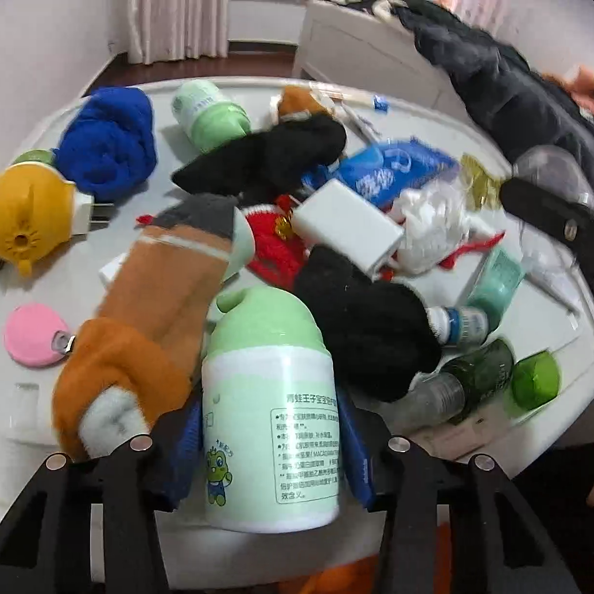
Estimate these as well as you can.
How much distance separates the camera from the brown sock? Tell me briefly.
9.8 centimeters from the camera.
Does the green-capped lotion bottle fit in 8.9 centimeters of space side to side? Return a boolean.
true
how far away is the green-capped lotion bottle at pixel x=270, y=413 from the brown sock at pixel x=153, y=311
Tell me briefly.
I get 5.3 centimeters.
